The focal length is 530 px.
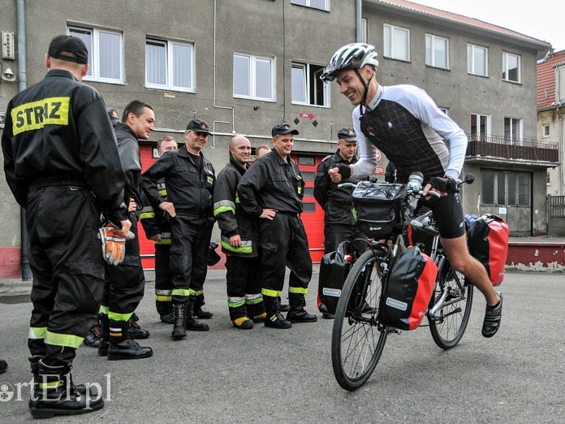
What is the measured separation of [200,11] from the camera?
14.0 m

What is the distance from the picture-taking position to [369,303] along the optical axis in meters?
3.37

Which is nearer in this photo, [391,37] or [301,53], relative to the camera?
[301,53]

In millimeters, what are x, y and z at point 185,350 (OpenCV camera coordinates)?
(-826, 1179, 4482)

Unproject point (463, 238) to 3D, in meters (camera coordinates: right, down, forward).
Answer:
(1.31, 0.19, 3.82)

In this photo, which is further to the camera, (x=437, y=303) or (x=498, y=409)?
(x=437, y=303)

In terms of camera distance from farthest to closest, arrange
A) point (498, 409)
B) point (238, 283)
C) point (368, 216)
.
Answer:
point (238, 283), point (368, 216), point (498, 409)

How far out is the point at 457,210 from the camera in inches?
147

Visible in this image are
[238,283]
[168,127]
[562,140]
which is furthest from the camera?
[562,140]

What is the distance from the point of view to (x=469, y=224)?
13.6 ft

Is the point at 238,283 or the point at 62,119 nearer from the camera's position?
the point at 62,119

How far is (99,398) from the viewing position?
307cm

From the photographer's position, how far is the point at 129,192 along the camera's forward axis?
12.2 feet

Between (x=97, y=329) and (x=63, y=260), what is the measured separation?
233cm

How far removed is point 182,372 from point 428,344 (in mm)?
2068

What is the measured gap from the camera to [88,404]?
2995 mm

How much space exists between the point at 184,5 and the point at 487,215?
11791 mm

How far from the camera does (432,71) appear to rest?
2053 centimetres

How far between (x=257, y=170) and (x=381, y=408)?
128 inches

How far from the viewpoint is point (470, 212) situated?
22.3 m

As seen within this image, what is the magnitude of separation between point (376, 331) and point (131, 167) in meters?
2.29

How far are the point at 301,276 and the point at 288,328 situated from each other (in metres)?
0.67

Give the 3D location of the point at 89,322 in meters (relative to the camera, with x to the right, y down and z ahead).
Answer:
(-1.12, 0.64, 3.05)
